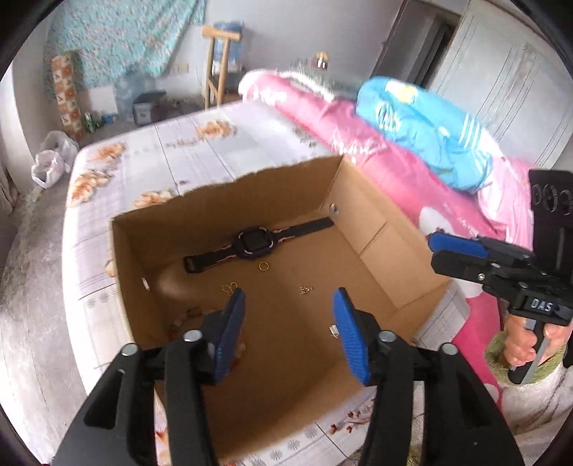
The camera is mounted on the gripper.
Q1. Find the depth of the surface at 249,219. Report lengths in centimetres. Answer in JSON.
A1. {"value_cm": 28.0}

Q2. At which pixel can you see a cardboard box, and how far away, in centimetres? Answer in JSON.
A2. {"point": [372, 233], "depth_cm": 28.6}

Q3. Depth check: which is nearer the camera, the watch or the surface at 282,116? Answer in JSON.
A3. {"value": "watch"}

